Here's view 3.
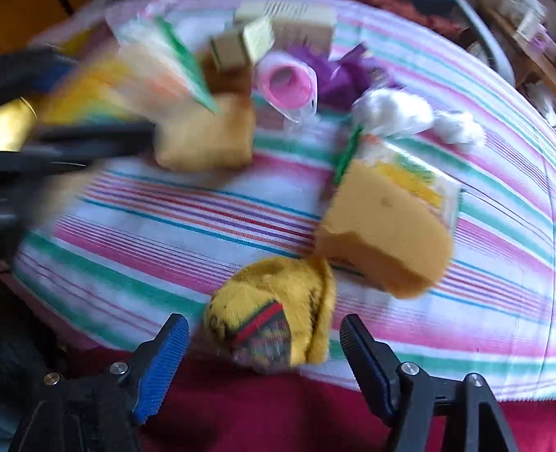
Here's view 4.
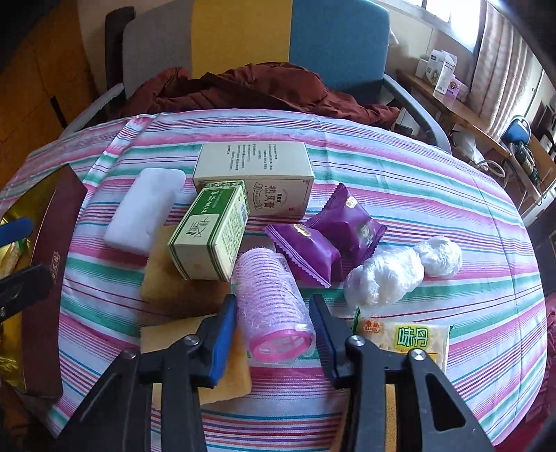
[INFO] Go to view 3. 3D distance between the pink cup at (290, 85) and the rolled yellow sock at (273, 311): 14 cm
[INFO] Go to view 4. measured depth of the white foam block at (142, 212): 17 cm
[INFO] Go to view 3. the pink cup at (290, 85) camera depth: 15 cm
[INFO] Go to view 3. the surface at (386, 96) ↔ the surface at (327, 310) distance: 17 cm
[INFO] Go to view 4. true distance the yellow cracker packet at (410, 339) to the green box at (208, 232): 16 cm
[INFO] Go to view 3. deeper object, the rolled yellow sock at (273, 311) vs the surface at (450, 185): the surface at (450, 185)
